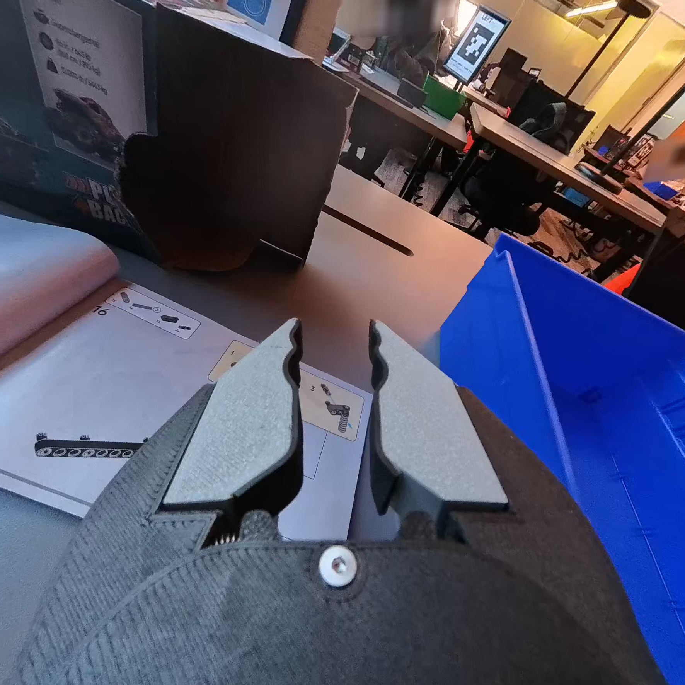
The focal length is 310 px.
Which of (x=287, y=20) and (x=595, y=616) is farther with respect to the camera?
(x=287, y=20)

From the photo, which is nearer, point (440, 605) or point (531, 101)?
point (440, 605)

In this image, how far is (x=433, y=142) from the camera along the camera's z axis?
1.50 m

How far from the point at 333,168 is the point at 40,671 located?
260 millimetres

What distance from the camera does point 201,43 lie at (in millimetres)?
152

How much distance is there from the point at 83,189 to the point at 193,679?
259mm

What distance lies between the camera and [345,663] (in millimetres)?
39

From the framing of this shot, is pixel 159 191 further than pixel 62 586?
Yes

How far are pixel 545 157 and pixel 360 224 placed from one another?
5.027 feet

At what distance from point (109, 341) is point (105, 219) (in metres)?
0.09

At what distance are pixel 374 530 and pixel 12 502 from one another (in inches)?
6.45

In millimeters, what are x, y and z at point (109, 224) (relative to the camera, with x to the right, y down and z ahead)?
(-161, -81, 215)

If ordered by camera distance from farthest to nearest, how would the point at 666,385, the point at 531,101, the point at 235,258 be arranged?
1. the point at 531,101
2. the point at 666,385
3. the point at 235,258

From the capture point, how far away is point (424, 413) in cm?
8.4

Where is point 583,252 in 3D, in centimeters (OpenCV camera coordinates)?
(252.1, -94.2, 335.2)

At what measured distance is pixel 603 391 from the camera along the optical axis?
1.074 ft

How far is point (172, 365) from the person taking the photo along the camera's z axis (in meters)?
0.18

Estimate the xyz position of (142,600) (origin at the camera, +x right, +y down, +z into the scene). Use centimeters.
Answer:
(-2.9, 3.8, 4.4)

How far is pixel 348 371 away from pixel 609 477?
25.0cm

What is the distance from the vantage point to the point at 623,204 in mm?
1371

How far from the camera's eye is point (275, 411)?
3.30 inches

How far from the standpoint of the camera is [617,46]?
169.63 inches

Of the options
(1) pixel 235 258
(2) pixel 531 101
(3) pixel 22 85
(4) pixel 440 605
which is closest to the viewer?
(4) pixel 440 605
